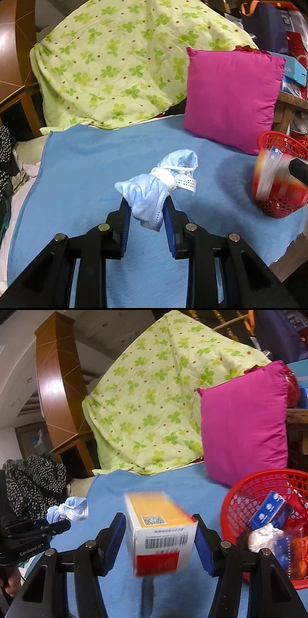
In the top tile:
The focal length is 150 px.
Along the camera's viewing axis, the magenta pillow at (x=230, y=94) is 39.7 centimetres out.
Looking through the camera, the blue blanket at (x=88, y=179) is about 44.2 centimetres away.
The direct distance between the magenta pillow at (x=230, y=94) and the crumpled pale blue face mask at (x=159, y=179) works out to 43.5 centimetres.
